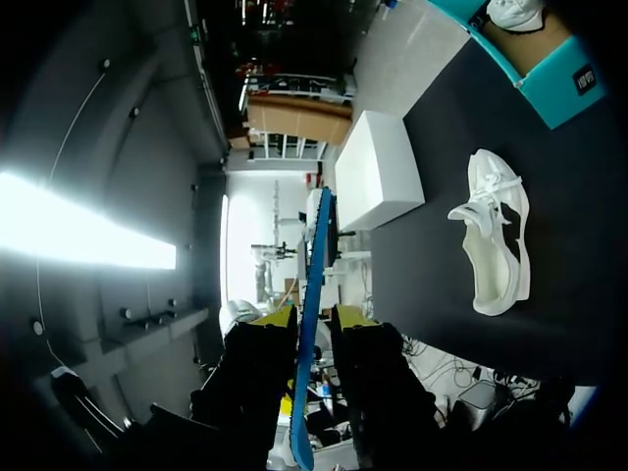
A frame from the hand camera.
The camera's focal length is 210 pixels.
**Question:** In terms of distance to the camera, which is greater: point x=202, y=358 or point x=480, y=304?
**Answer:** point x=202, y=358

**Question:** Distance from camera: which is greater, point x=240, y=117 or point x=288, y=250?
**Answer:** point x=240, y=117

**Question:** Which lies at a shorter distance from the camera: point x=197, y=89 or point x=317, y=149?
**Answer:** point x=197, y=89

